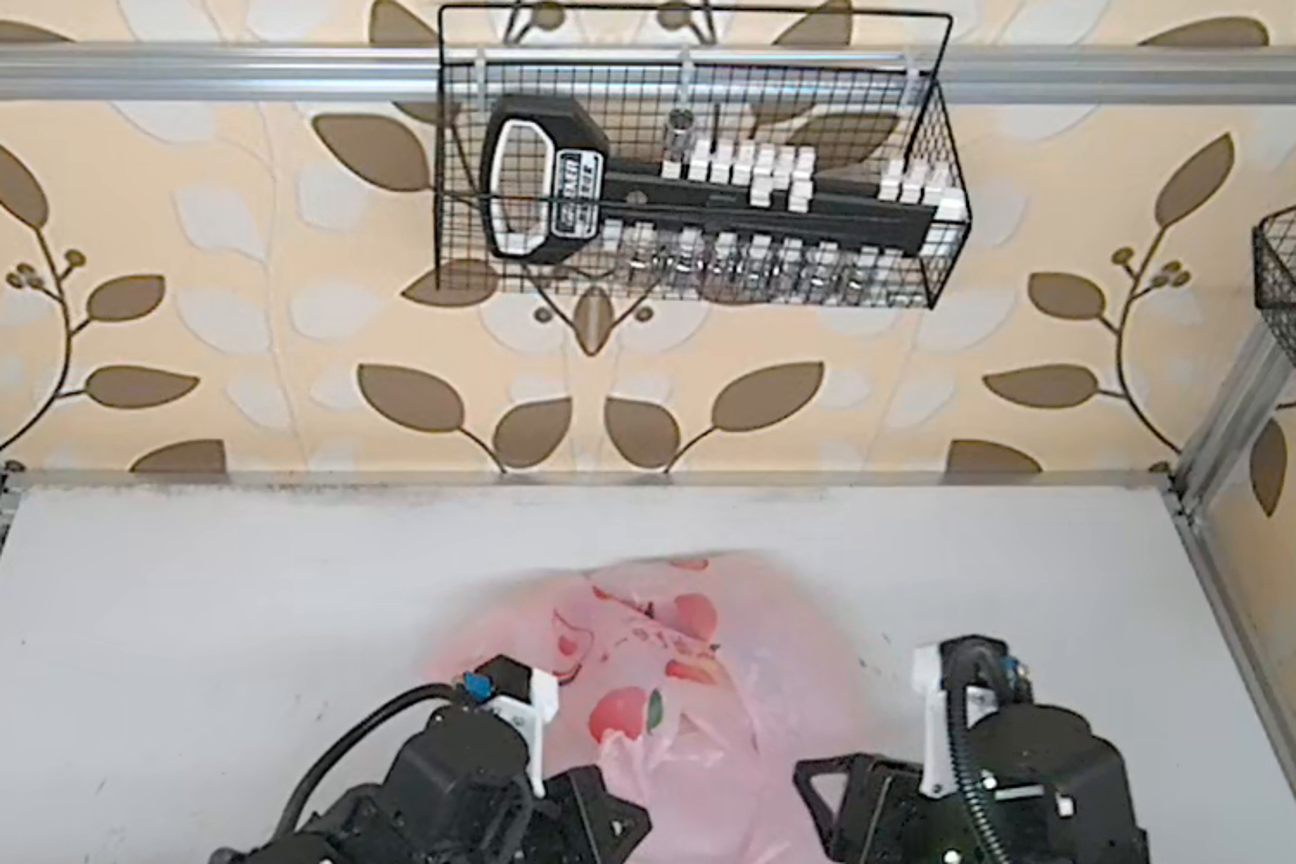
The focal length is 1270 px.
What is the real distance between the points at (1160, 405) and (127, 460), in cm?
99.4
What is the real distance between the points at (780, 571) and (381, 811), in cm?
67.0
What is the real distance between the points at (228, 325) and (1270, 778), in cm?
95.3
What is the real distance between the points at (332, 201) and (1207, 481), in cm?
86.7
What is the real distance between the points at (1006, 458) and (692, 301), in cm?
36.5
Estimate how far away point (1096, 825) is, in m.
0.591
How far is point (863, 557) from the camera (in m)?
1.223
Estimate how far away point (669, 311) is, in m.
1.126
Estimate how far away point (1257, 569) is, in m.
1.206
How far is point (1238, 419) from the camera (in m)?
1.188
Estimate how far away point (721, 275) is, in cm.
90.1
